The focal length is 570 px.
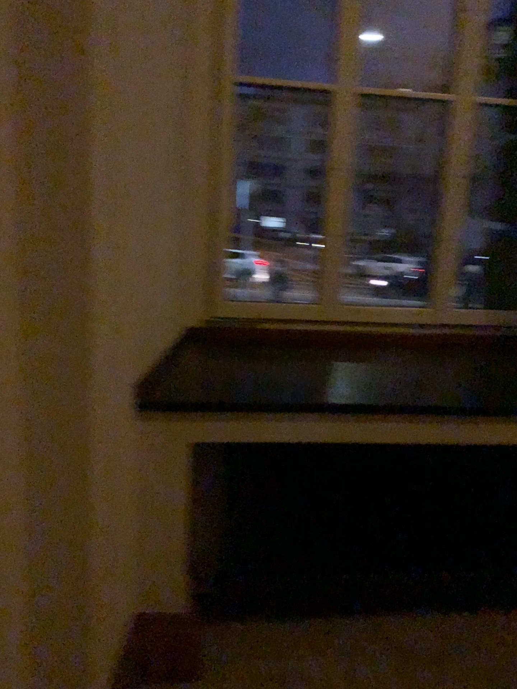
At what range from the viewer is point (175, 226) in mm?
2447

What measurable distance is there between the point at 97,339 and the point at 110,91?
0.58m

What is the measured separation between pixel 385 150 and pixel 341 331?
86 centimetres

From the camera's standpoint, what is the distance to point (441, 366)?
215 centimetres

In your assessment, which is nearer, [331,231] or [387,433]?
[387,433]

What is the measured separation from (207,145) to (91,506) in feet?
5.51

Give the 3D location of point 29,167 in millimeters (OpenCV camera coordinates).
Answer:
(-434, -324, 1089)

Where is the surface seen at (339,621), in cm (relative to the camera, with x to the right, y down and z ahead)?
(30, 104, 210)

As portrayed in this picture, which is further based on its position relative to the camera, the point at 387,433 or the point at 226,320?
the point at 226,320

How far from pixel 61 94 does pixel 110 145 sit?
0.19 m

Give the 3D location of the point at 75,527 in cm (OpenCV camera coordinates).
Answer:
(-43, 45, 135)

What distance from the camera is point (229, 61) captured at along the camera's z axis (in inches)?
97.1

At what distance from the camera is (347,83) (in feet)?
8.39

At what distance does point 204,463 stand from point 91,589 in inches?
24.0

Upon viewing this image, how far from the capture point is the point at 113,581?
1.63 m

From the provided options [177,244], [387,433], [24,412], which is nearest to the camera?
[24,412]

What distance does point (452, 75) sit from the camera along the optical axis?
2.59 meters

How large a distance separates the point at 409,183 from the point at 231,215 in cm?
85

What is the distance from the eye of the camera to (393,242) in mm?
2729

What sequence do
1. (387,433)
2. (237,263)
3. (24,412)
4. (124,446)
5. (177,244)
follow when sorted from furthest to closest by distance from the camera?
1. (237,263)
2. (177,244)
3. (387,433)
4. (124,446)
5. (24,412)

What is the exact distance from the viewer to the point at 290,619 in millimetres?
2096

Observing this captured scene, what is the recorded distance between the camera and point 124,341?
1.63 metres
